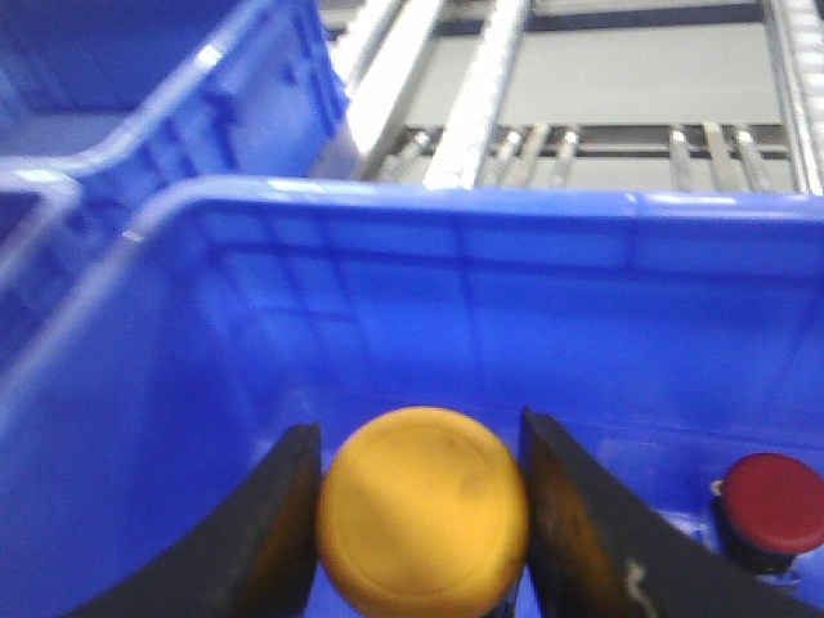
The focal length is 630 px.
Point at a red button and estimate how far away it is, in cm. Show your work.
Location: (774, 495)
Endpoints: (773, 453), (773, 551)
Size in pixels = 551 - 453 = 98 px
Physical size ≈ 3.7 cm
Distance = focal length · physical size / size in pixels = 630 · 3.7 / 98 = 23.8 cm
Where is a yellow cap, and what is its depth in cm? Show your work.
Location: (425, 514)
Endpoints: (318, 512), (527, 512)
Size in pixels = 527 - 318 = 209 px
Physical size ≈ 3.5 cm
Distance = focal length · physical size / size in pixels = 630 · 3.5 / 209 = 10.6 cm
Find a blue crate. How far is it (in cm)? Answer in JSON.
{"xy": [259, 305], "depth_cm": 34.7}
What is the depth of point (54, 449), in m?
0.241
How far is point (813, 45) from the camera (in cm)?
60.1
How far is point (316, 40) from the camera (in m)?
0.540
